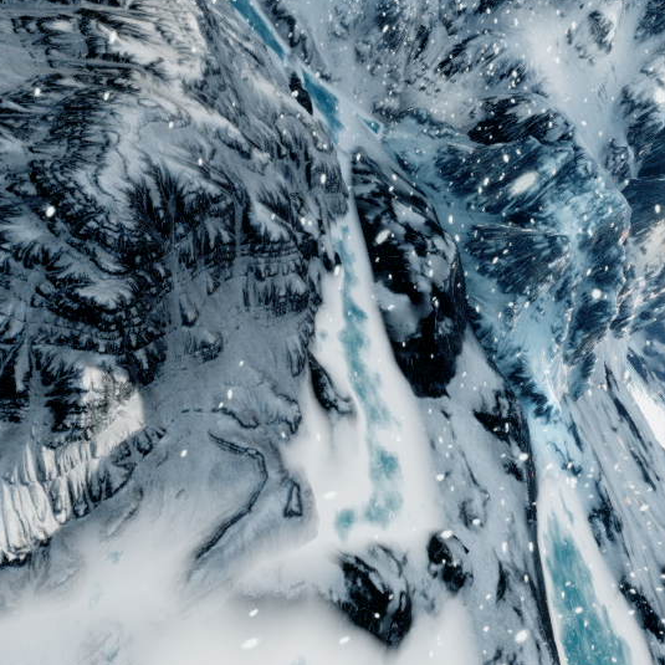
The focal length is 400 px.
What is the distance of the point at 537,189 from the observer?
45.9 feet

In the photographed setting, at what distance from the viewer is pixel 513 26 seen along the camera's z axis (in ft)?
57.2

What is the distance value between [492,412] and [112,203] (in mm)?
8926

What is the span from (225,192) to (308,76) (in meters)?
9.28

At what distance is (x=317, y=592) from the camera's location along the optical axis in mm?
5106

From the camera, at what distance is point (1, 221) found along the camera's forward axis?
3466 mm

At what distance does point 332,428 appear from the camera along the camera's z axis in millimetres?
6464

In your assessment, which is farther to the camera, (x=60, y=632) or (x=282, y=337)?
(x=282, y=337)

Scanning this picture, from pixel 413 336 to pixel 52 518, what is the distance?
6.88 meters

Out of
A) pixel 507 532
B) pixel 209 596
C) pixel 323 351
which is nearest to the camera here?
pixel 209 596

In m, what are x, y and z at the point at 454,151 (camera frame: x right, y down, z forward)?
(4.64, -6.88, 14.59)

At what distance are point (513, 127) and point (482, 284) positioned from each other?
648cm

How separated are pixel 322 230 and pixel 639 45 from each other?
27.2m

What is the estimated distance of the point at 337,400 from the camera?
6.68 m

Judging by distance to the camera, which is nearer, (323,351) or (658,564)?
(323,351)

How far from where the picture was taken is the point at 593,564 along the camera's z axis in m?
11.3

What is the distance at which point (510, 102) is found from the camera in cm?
1476

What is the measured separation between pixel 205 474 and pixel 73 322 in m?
2.18

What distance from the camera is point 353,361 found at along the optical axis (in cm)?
801

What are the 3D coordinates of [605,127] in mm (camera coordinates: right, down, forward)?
(15488, -11598, 21179)

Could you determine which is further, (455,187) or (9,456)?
(455,187)

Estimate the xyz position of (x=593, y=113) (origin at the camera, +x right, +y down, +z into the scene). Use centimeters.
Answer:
(1417, -1186, 2032)

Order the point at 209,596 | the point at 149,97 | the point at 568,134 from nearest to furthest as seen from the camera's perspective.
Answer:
the point at 209,596 < the point at 149,97 < the point at 568,134
